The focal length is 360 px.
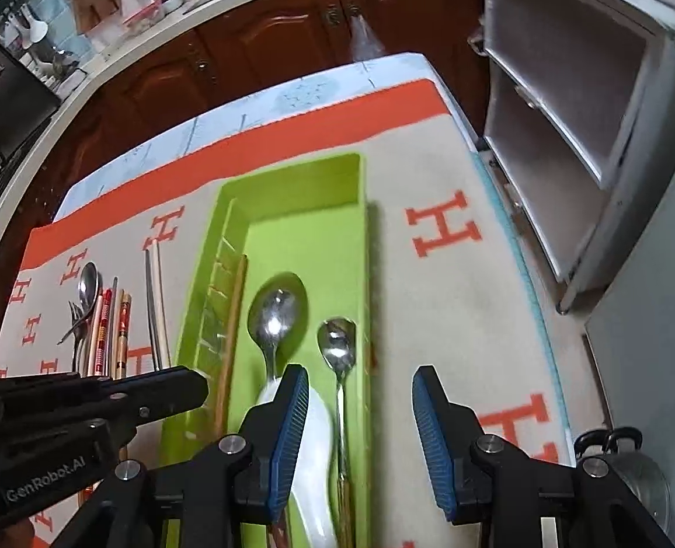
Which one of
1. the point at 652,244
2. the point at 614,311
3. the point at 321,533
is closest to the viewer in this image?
the point at 321,533

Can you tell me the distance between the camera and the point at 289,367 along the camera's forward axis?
0.118 m

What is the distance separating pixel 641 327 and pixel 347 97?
602mm

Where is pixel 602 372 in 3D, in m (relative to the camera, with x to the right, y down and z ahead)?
(0.586, 0.214, 0.613)

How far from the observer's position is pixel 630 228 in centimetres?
48.8

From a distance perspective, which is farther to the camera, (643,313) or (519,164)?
(519,164)

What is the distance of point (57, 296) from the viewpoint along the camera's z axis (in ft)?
1.187

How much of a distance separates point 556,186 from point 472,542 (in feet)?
2.475

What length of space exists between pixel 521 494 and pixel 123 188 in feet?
1.745

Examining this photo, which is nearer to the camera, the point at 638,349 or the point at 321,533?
the point at 321,533

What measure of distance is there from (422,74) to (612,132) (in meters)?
0.327

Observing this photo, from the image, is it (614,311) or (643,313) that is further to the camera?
(614,311)

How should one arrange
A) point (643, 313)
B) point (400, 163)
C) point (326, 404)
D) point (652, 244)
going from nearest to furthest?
1. point (326, 404)
2. point (400, 163)
3. point (652, 244)
4. point (643, 313)

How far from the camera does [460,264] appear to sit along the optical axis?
22.0cm

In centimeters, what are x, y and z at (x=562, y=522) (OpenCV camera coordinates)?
(5.2, 5.8, 5.6)

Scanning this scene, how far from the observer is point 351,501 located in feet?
0.541

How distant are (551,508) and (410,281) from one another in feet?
0.585

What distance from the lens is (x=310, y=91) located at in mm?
414

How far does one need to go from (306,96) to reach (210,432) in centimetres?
38.7

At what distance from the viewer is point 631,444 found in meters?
0.405

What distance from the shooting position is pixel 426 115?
0.304 m

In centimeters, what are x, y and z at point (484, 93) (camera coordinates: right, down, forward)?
(44.2, -56.3, 93.6)

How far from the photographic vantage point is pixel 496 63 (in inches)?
28.70
